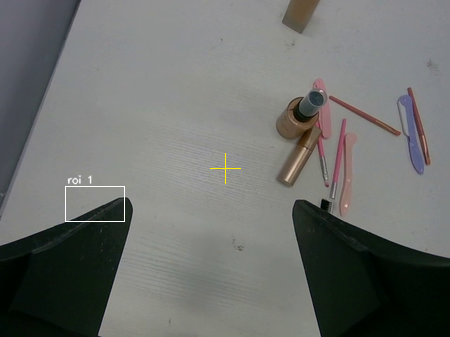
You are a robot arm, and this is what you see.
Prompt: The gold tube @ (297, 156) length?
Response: About 0.081 meters, I think.

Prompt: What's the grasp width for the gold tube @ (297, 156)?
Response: Probably around 0.021 meters.

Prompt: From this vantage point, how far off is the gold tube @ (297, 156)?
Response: The camera is 0.327 meters from the gold tube @ (297, 156).

